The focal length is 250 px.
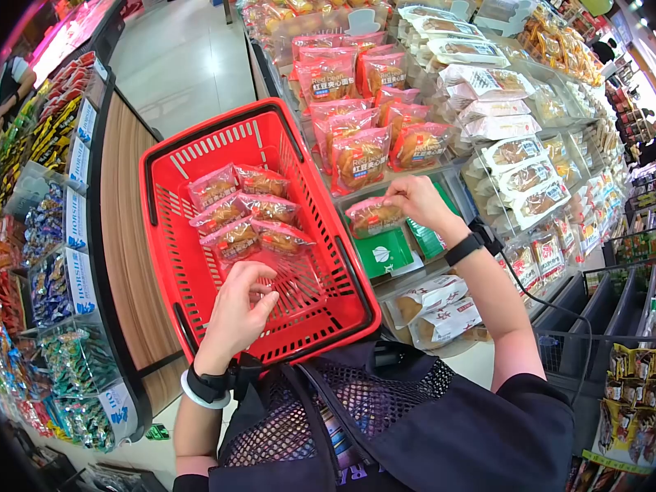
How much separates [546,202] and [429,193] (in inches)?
13.11

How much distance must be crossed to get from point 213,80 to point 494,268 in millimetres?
1958

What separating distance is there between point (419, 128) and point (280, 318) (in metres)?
0.53

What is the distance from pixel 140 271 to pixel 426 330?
3.194 ft

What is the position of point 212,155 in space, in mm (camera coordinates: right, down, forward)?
(-252, -193, 481)

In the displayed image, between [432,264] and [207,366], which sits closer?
[207,366]

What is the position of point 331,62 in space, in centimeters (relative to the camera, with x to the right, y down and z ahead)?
(0.1, -38.8, 43.2)

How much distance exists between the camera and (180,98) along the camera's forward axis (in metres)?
1.34

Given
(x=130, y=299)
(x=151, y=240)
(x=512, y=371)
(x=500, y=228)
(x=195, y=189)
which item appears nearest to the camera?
(x=512, y=371)

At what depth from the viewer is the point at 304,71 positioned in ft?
1.39

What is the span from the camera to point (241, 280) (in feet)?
0.94

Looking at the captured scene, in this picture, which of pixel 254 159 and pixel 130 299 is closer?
pixel 254 159

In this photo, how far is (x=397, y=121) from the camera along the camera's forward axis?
477 mm

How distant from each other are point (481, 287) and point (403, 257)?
24.5 centimetres

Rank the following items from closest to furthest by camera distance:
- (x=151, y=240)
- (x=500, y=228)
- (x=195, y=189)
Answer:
1. (x=151, y=240)
2. (x=500, y=228)
3. (x=195, y=189)

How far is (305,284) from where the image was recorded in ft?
2.06

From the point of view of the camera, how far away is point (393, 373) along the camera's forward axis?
309mm

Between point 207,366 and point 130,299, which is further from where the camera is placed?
point 130,299

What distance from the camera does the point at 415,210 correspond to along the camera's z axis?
364 millimetres

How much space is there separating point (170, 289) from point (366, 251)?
0.39 meters

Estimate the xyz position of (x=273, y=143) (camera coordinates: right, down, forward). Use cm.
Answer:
(-13.0, -23.8, 54.5)

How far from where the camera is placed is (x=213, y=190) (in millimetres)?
544

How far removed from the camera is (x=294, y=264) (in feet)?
2.05
